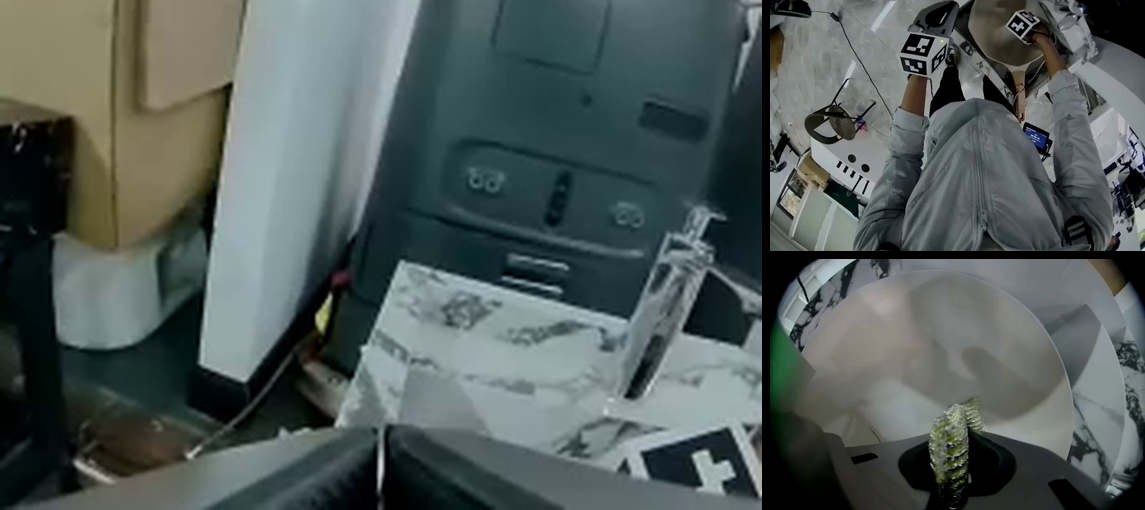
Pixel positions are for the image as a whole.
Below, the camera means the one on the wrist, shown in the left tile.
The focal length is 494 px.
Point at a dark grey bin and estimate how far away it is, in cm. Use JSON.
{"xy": [596, 126], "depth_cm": 72.4}
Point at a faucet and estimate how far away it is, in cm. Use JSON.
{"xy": [674, 304], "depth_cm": 36.7}
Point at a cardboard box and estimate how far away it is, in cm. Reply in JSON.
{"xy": [70, 27], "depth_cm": 51.6}
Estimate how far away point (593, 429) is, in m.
0.369
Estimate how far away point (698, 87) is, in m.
0.700
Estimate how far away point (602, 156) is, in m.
0.732
